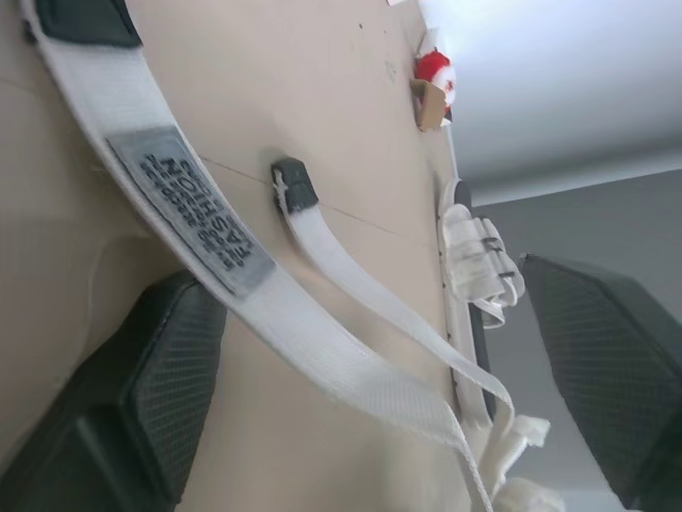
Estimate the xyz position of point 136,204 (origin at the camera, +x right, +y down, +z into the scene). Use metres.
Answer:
(-0.036, -0.009, 0.073)

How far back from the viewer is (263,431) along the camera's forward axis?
100 mm

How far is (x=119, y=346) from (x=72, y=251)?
21 mm

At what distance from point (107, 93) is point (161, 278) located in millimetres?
35

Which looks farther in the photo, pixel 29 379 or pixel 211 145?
pixel 211 145

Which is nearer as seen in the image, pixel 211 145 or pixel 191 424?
pixel 191 424

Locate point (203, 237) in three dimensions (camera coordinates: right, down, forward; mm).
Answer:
(-26, -3, 79)

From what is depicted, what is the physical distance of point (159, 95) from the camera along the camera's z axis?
0.082 metres

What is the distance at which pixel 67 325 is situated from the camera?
70mm

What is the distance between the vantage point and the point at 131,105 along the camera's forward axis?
77 millimetres

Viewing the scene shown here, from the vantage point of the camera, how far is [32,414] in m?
0.065

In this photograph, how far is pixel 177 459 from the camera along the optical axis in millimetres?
67

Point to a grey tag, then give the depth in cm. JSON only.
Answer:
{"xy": [204, 219], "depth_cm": 8.0}

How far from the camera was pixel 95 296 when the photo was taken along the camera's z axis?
7.4 centimetres

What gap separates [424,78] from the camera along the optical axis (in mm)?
431

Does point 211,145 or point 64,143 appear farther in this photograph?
point 211,145

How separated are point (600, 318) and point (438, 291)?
1.074 feet

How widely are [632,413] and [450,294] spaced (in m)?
0.358
